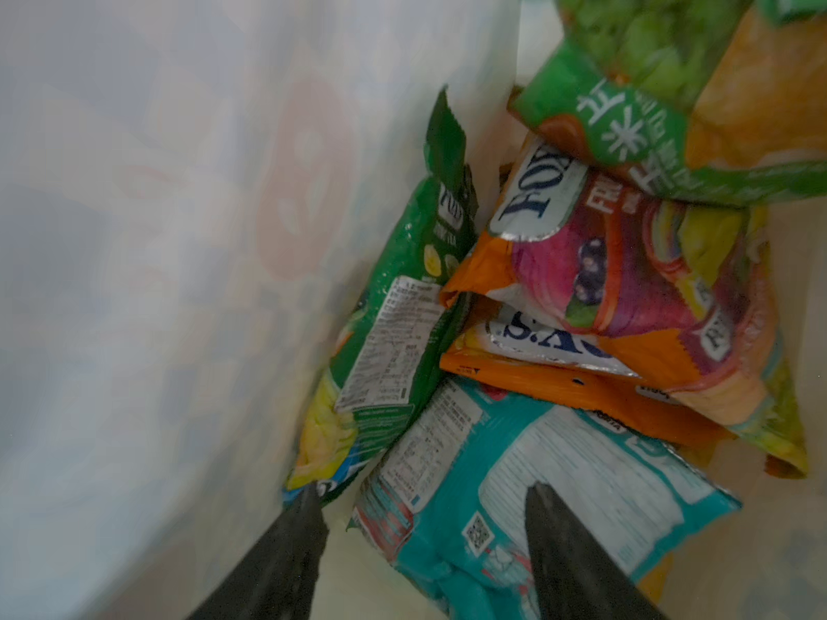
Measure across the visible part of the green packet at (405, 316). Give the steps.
Actual size ≈ 15.4 cm
Opposite edges: (329, 500), (468, 169)
Size in pixels = sqrt((468 - 329)^2 + (500 - 169)^2) = 359 px
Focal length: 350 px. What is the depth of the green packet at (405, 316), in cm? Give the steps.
Distance = focal length * actual size / size in pixels = 350 * 15.4 / 359 = 15.0 cm
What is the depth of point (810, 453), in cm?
12.1
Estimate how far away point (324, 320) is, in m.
0.12
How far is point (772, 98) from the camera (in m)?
0.09
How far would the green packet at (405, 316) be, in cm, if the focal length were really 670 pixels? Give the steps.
Distance = focal length * actual size / size in pixels = 670 * 15.4 / 359 = 28.7 cm
